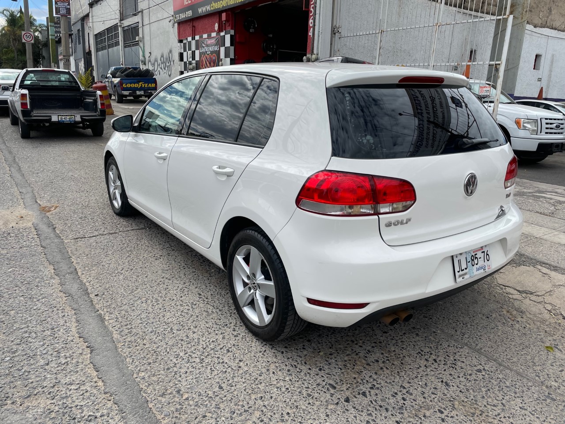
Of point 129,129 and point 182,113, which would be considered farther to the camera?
point 129,129

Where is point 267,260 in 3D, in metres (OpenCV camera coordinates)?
(-0.08, 0.27, 2.42)

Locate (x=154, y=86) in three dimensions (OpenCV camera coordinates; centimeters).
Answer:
(-626, -613, 2133)

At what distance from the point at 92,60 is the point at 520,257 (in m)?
39.8

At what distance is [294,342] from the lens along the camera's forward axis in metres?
2.70

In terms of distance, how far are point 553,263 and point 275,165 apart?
3.02m

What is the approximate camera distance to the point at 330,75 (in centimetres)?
237

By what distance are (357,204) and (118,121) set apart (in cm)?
301

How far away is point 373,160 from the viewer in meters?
2.17

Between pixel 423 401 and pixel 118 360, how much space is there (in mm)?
1676

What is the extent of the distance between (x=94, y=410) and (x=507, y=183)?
2.67 metres

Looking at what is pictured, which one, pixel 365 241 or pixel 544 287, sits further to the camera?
pixel 544 287

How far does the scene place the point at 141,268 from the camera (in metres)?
3.68

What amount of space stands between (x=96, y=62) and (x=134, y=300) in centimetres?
3776

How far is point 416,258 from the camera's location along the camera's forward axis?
2.19 meters

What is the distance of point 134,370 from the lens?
240 cm

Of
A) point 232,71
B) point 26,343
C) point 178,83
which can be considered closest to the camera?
point 26,343

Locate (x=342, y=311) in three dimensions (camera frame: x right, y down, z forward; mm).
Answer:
(299, 495, 2178)

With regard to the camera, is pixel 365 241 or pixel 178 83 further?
pixel 178 83

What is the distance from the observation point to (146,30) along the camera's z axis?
2477cm

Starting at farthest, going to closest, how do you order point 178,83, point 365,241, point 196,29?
point 196,29
point 178,83
point 365,241

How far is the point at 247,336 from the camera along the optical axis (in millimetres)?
2746

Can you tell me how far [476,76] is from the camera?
1298 cm
